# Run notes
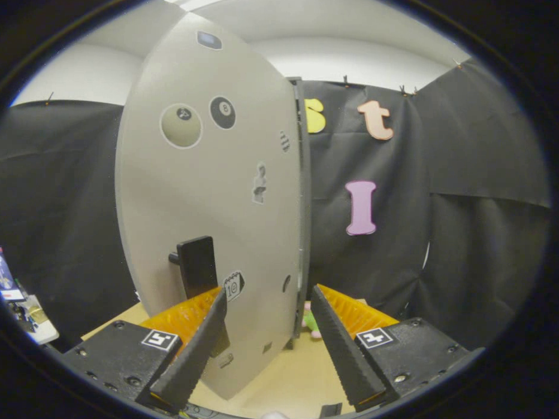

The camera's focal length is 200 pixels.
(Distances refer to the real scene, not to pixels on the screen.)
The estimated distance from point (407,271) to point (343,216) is 23.3 inches.
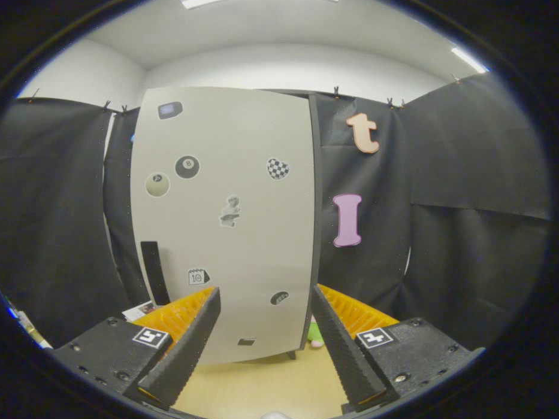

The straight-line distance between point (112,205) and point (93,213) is 5.5 inches.
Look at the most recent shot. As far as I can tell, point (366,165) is 39.0 inches from the camera.
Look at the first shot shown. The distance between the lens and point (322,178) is 38.1 inches.
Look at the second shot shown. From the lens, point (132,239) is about 33.4 inches away.
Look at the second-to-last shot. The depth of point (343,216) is 38.2 inches.
